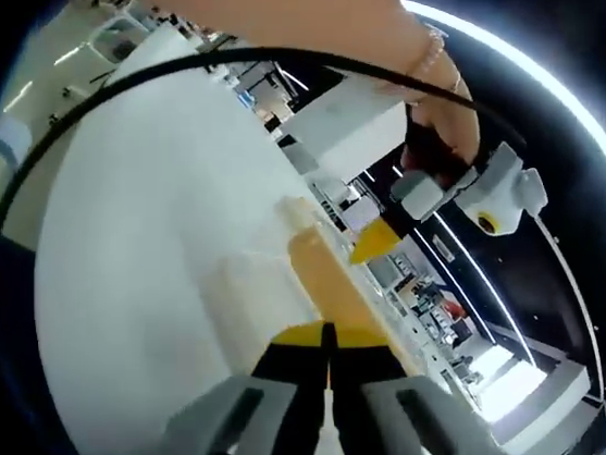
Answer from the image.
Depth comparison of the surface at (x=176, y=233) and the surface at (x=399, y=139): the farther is the surface at (x=399, y=139).
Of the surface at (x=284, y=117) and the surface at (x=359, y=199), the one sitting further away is the surface at (x=284, y=117).
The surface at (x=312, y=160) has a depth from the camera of 6 ft.
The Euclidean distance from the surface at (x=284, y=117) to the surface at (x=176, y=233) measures 13 ft.
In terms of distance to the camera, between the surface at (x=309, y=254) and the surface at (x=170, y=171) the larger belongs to the surface at (x=170, y=171).
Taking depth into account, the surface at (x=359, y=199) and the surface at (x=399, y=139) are 6 ft apart.
